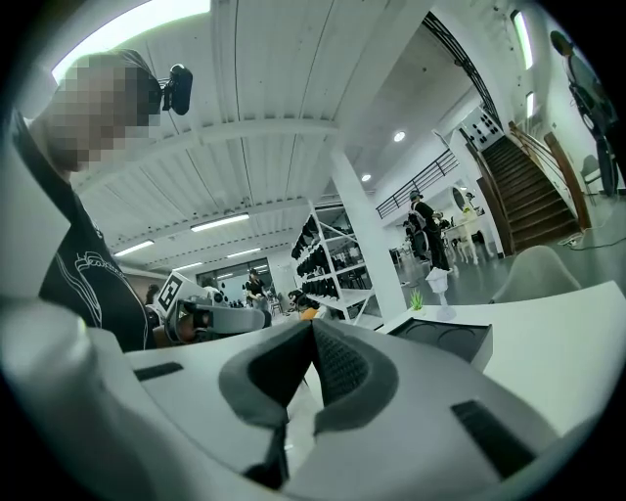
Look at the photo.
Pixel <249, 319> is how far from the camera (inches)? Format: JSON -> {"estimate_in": 6.3}
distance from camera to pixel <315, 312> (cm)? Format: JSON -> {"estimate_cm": 261.0}
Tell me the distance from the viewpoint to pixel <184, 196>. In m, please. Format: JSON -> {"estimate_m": 1.967}
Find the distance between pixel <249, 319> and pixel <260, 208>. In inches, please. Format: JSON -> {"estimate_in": 128.8}
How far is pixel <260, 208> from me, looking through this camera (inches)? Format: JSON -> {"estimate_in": 121.9}
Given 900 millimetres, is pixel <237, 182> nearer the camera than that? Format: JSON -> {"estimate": false}
